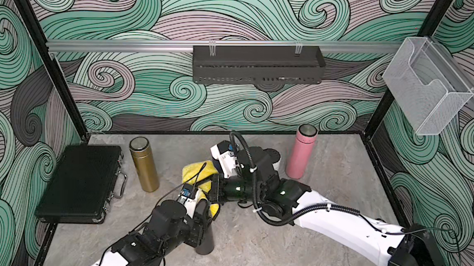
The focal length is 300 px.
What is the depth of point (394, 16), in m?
0.913
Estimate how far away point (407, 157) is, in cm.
104.5
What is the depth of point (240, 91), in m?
1.134
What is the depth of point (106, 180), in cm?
101.6
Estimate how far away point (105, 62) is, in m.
1.033
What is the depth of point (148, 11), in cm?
90.6
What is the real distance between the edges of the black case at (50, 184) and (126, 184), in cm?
24.6
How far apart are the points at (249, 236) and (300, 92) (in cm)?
57.7
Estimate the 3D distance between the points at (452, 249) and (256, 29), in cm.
86.7
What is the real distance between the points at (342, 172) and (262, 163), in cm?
63.4
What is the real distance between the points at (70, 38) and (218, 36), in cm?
47.6
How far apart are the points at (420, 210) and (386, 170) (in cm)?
22.1
